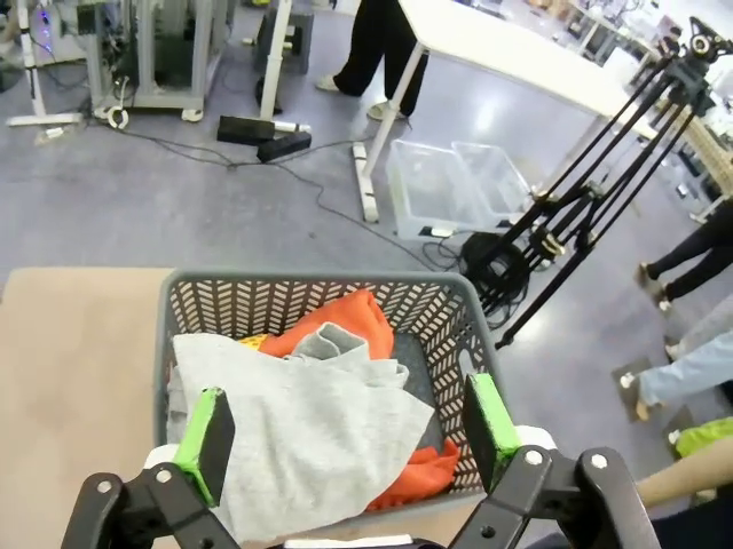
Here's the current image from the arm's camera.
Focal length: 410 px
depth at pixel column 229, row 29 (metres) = 2.34
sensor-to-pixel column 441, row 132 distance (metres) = 2.49
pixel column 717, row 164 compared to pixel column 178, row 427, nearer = pixel column 178, row 427
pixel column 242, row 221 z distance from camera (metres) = 1.66
